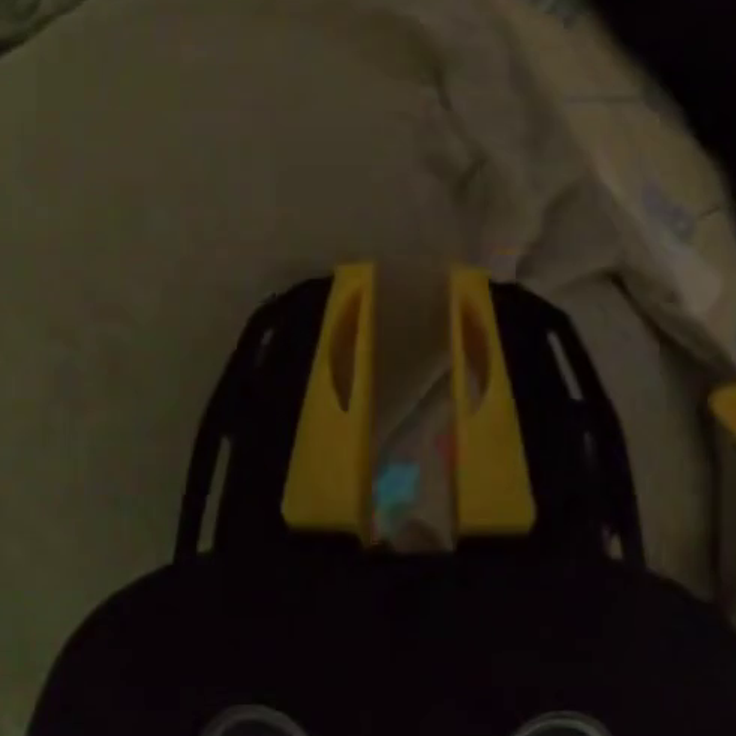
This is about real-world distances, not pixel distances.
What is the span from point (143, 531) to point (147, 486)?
1.8 centimetres

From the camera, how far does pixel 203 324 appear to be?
15.1 centimetres

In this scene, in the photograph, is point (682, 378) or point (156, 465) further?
point (682, 378)

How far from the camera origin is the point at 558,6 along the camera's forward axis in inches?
9.17

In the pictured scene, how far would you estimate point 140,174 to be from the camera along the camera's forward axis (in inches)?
5.74

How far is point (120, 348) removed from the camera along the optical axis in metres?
0.143

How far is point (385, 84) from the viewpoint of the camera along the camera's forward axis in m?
0.173

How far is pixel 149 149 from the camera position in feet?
0.481

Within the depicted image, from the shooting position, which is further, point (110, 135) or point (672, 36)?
point (672, 36)

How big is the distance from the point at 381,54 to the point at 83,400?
0.673 ft

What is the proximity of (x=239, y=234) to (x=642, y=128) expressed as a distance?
0.987ft

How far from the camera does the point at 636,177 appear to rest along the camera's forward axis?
9.02 inches

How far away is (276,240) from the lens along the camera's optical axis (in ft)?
0.519

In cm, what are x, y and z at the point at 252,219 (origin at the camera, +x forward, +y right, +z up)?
(15.7, -4.7, 5.6)

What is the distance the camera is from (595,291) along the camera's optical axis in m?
0.198

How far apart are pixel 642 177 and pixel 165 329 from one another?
0.301m

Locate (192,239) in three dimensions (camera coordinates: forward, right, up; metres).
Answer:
(0.151, -0.069, 0.046)

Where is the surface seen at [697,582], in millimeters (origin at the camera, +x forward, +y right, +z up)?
(207, 201, -154)

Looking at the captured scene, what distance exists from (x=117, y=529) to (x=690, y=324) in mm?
296

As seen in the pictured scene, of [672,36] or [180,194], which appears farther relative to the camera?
[672,36]

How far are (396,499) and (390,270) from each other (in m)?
0.093
